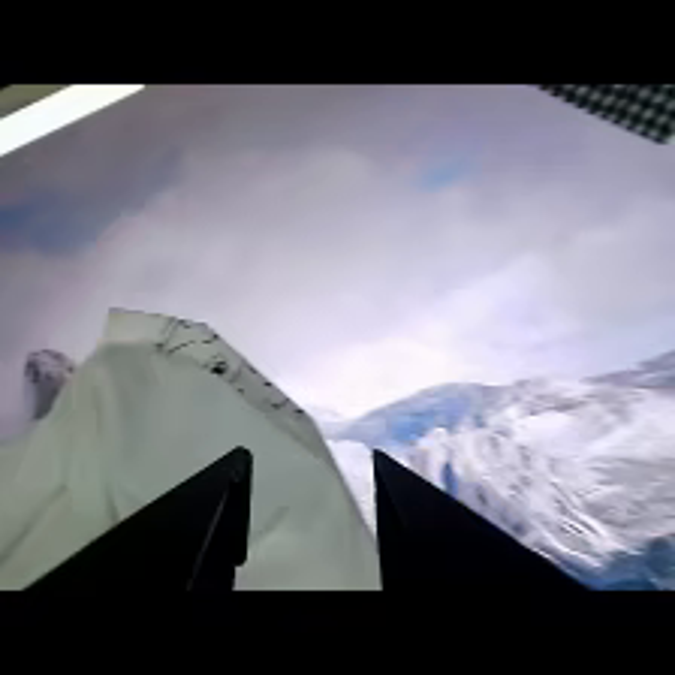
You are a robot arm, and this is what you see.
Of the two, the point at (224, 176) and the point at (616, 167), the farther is the point at (224, 176).
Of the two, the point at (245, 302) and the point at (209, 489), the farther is the point at (245, 302).
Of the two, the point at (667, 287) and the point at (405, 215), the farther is the point at (405, 215).
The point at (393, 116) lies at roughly 564 mm from the camera.
